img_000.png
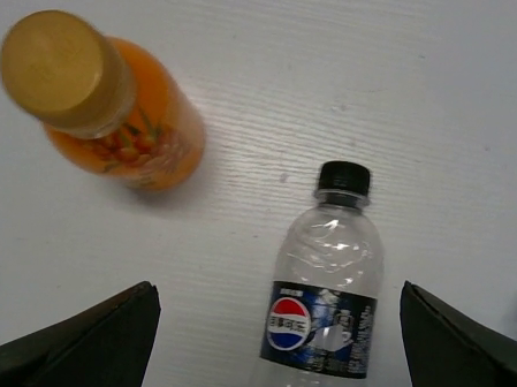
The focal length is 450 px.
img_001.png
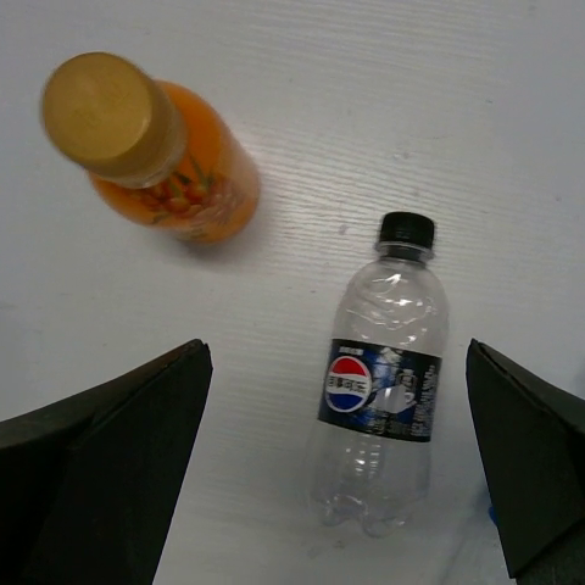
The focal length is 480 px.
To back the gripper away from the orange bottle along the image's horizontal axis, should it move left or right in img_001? Right
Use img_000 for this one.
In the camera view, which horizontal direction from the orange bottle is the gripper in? Right
